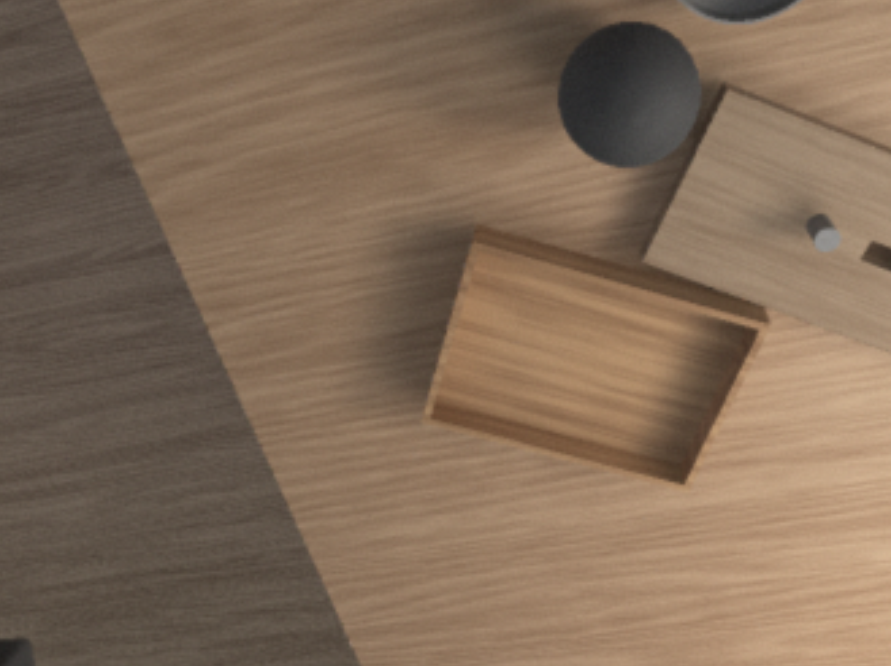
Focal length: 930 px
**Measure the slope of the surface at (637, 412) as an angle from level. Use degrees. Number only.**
0

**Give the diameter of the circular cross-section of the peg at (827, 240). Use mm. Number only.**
13

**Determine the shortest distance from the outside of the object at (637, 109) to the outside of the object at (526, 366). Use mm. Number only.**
65

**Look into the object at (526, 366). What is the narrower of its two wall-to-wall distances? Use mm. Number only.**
113

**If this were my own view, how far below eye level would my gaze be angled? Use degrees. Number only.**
60

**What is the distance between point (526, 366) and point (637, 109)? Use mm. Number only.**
189

